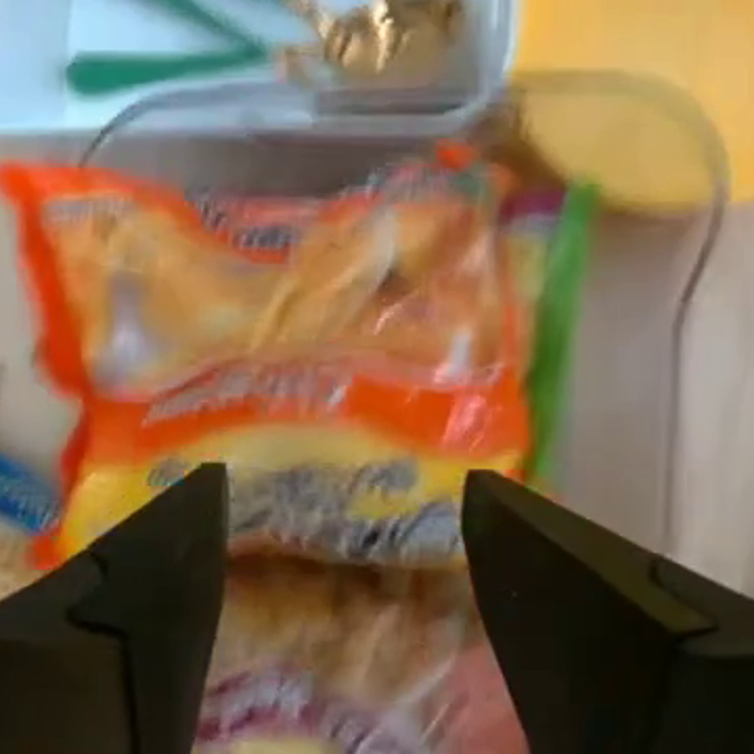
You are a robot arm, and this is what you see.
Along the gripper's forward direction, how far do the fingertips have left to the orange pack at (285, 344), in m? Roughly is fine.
0.06m forward.

